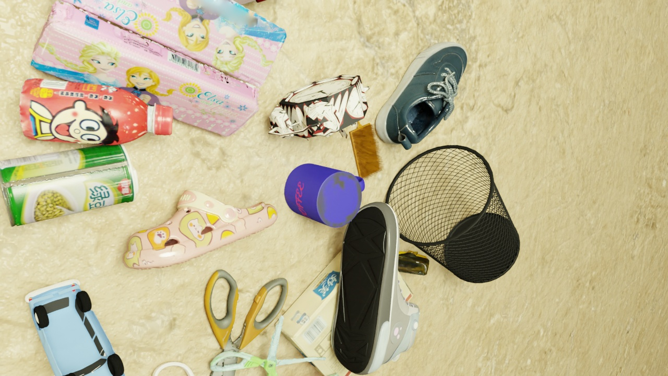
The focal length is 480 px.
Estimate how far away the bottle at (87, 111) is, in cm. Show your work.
Edge pixels: (19, 107), (172, 122)
Physical size parallel to the image plane ≈ 15.9 cm
Apparent size = √((172 − 19)² + (122 − 107)²) = 154 px
Distance = focal length × physical size / apparent size = 480 × 15.9 / 154 = 49.6 cm
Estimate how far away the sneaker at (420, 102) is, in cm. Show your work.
Edge pixels: (459, 44), (393, 143)
Physical size parallel to the image plane ≈ 19.6 cm
Apparent size = √((459 − 393)² + (143 − 44)²) = 119 px
Distance = focal length × physical size / apparent size = 480 × 19.6 / 119 = 79.1 cm
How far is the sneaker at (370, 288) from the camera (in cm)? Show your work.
Edge pixels: (386, 203), (364, 374)
Physical size parallel to the image plane ≈ 26.6 cm
Apparent size = √((386 − 364)² + (374 − 203)²) = 172 px
Distance = focal length × physical size / apparent size = 480 × 26.6 / 172 = 74.2 cm
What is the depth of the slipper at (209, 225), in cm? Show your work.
Edge pixels: (124, 264), (271, 205)
Physical size parallel to the image plane ≈ 19.6 cm
Apparent size = √((271 − 124)² + (264 − 205)²) = 158 px
Distance = focal length × physical size / apparent size = 480 × 19.6 / 158 = 59.5 cm
